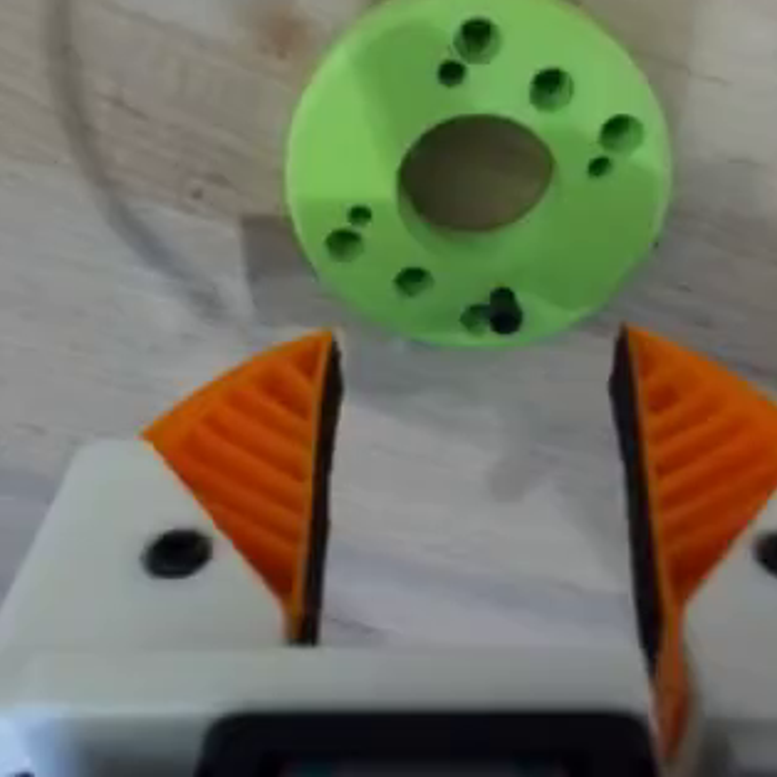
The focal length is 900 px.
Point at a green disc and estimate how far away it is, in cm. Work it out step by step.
Location: (468, 48)
Edges: (332, 48), (619, 284)
Span in the image = sqrt((619 - 332)^2 + (284 - 48)^2) = 372 px
Actual span: about 8.5 cm
Depth = focal length * actual span / span in the image = 900 * 8.5 / 372 = 20.6 cm
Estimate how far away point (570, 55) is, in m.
0.19
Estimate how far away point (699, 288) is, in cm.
24.3
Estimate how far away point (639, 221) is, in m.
0.21
